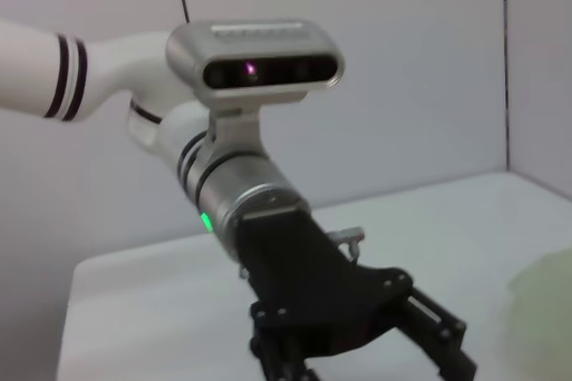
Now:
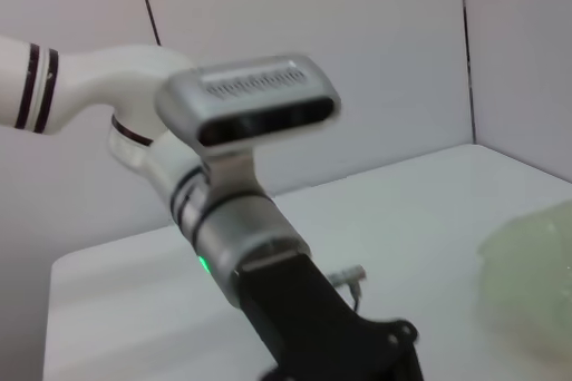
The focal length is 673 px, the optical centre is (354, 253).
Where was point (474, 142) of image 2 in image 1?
[507, 169]
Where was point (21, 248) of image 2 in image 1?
[45, 249]
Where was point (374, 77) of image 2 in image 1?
[410, 99]
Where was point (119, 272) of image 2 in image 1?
[141, 280]
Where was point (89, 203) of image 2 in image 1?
[116, 208]
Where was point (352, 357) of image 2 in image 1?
moved
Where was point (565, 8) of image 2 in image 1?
out of view
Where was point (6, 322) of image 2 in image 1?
[24, 322]
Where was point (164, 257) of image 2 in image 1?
[187, 268]
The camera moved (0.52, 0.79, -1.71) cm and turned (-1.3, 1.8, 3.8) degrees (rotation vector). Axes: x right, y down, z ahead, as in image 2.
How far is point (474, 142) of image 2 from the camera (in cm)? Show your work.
Match in image 1: (507, 169)
Lens distortion: small
Corrected for the turn = (507, 169) rotated by (1.3, -1.8, -3.8) degrees = (479, 145)
Shift in x = 479 - 474 = 5 px, too small to triangulate
Depth: about 98.8 cm
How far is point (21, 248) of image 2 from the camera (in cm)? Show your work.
Match in image 1: (45, 249)
Lens distortion: small
Corrected for the turn = (45, 249) rotated by (1.3, -1.8, -3.8) degrees = (19, 255)
Shift in y = 255 - 248 = 7 px, too small to triangulate
Depth: about 84.0 cm
